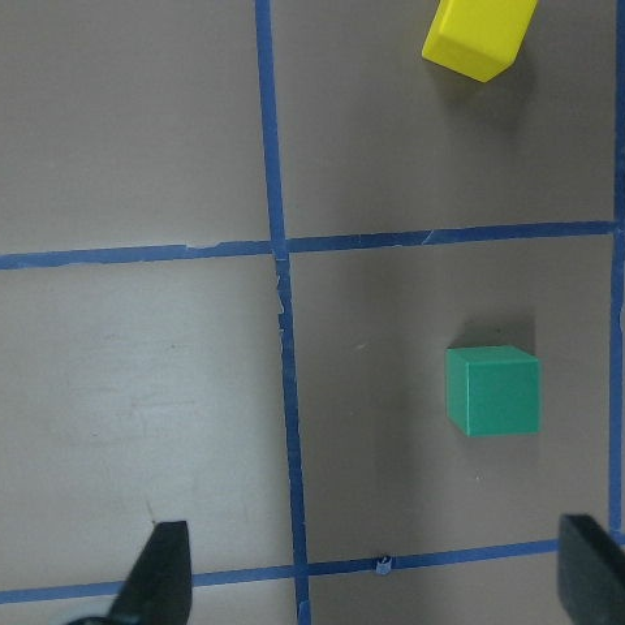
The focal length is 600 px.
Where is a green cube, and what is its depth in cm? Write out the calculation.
Pixel: (494, 383)
Endpoints: (447, 391), (539, 391)
Apparent size = 539 - 447 = 92 px
Real size: about 6.2 cm
Distance = focal length * real size / apparent size = 600 * 6.2 / 92 = 40.4 cm
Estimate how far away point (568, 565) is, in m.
0.14
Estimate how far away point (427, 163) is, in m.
0.41
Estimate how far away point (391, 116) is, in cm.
40.8
